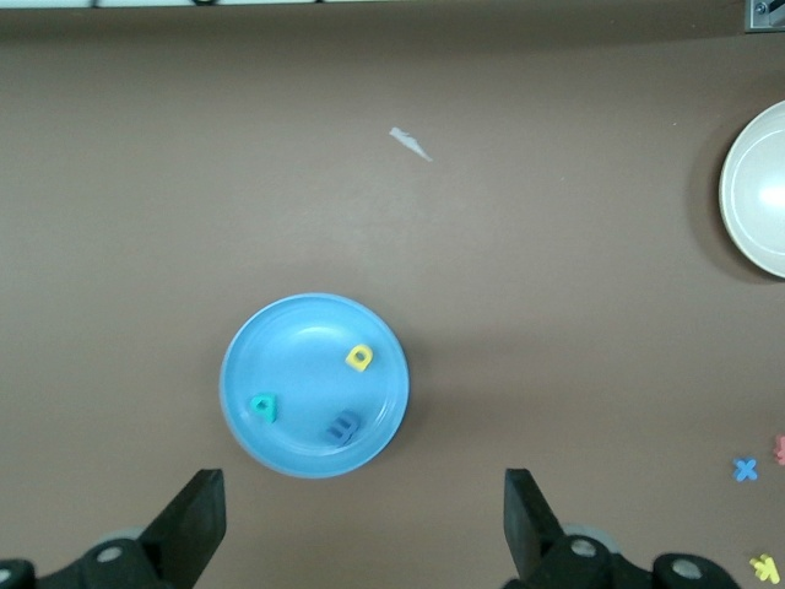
Figure out the distance from the fingertips to the blue plate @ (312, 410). Measure in inches. Roughly 14.7 inches
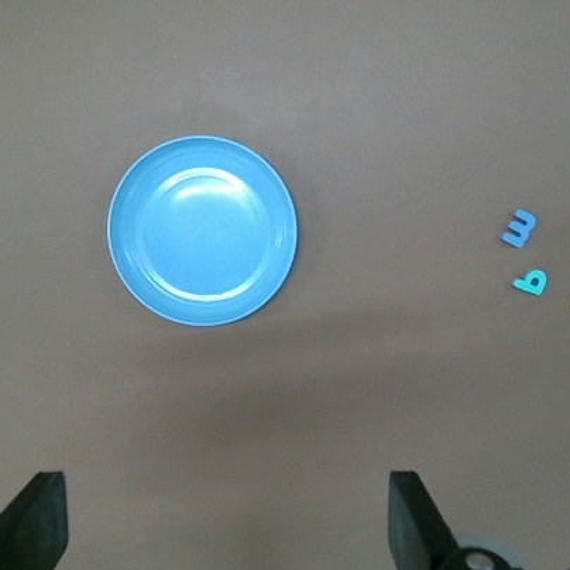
Figure out the distance from the fingertips to the blue plate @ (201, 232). Measure in inches. Roughly 17.4 inches
